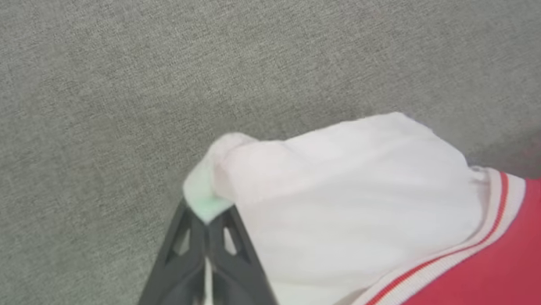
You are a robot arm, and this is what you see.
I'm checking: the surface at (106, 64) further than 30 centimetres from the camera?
No
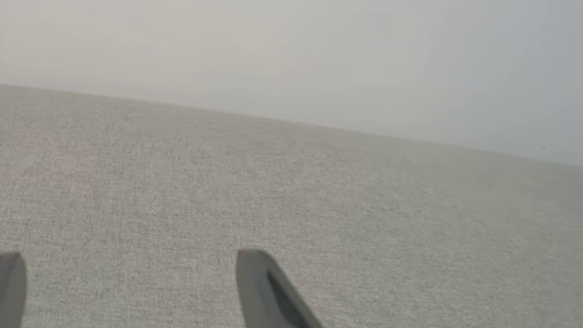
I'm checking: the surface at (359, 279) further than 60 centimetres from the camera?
No
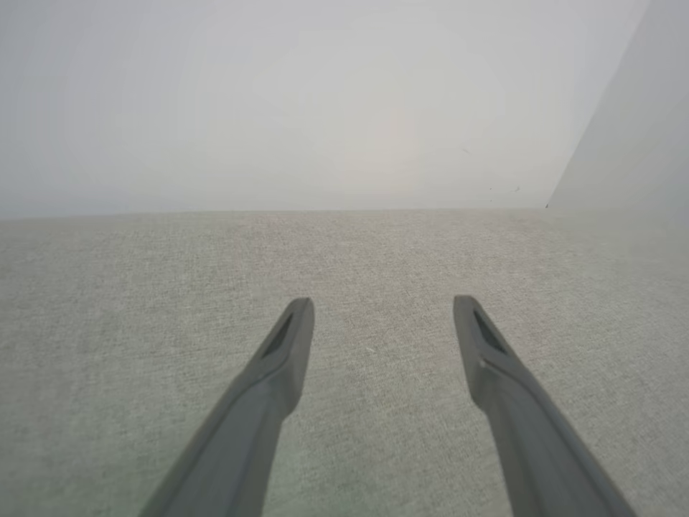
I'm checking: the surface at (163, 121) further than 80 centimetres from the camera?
No
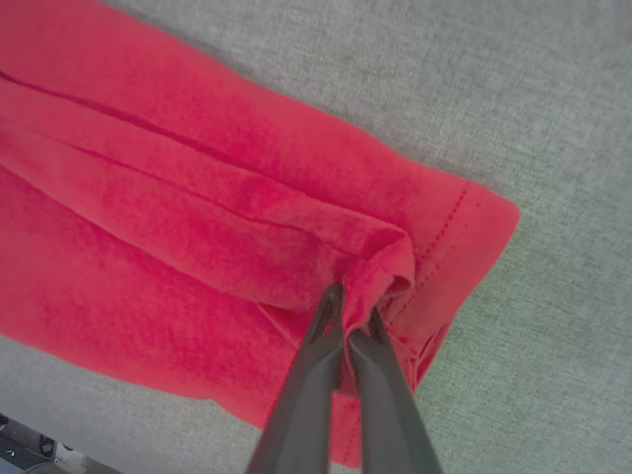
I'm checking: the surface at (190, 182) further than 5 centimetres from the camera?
Yes
